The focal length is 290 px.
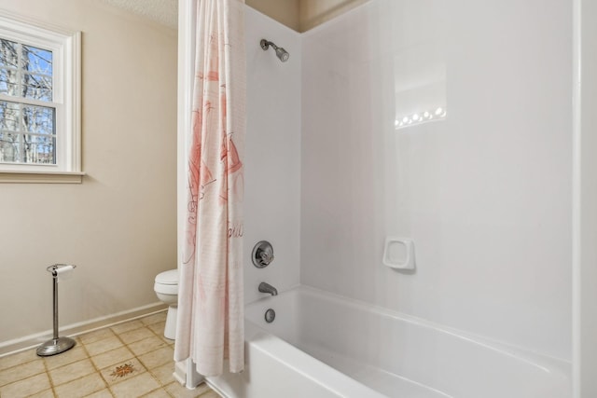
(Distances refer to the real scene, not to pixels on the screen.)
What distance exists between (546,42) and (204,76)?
1.42 metres

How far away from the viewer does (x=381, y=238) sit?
5.42 ft

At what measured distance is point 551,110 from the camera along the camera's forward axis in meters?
1.17

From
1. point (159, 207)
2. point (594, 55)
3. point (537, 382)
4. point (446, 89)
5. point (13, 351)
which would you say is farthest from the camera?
point (159, 207)

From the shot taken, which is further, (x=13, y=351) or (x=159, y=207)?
(x=159, y=207)

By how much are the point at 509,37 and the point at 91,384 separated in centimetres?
262

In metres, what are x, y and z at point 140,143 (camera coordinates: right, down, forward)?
(-1.31, -0.46, 2.43)

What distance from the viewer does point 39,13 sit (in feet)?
6.48

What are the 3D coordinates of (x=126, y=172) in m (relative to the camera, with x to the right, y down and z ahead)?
(-1.38, -0.21, 2.36)

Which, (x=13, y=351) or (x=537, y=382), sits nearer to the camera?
(x=537, y=382)

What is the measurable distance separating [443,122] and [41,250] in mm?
2618

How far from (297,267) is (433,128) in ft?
3.98

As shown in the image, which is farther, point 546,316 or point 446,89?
point 446,89

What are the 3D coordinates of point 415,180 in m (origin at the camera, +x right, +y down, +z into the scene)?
(0.61, -0.10, 1.52)

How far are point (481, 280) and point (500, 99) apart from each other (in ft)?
2.64

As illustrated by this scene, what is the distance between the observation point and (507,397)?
1.17m

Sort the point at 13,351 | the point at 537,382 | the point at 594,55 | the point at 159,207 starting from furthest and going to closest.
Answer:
the point at 159,207
the point at 13,351
the point at 537,382
the point at 594,55

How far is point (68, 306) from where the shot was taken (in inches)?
82.4

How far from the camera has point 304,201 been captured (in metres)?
2.02

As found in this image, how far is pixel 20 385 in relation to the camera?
5.10ft

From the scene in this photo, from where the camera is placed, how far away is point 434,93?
1.45 meters

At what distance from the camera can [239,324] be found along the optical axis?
125 cm

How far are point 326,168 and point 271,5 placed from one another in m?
1.16
